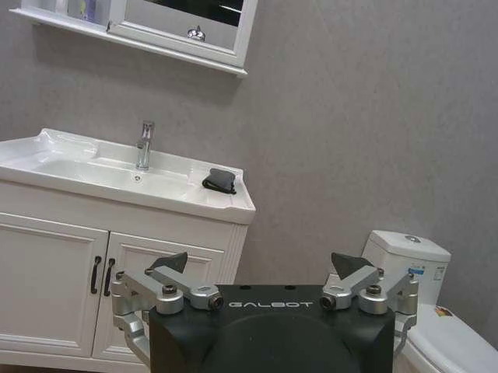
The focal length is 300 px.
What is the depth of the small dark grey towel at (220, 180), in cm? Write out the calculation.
Real size ≈ 10.4 cm
Edge pixels: (206, 177), (233, 183)
Size in the image = √((233 - 206)² + (183 - 177)²) = 28 px
Depth = focal length · real size / size in the image = 300 · 10.4 / 28 = 111.4 cm
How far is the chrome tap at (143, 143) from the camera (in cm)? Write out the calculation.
Real size ≈ 19.1 cm
Edge pixels: (140, 169), (147, 120)
Size in the image = √((147 - 140)² + (169 - 120)²) = 49 px
Depth = focal length · real size / size in the image = 300 · 19.1 / 49 = 116.9 cm
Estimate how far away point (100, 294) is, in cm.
88.0
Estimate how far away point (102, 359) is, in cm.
92.8
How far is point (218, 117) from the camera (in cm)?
121.8
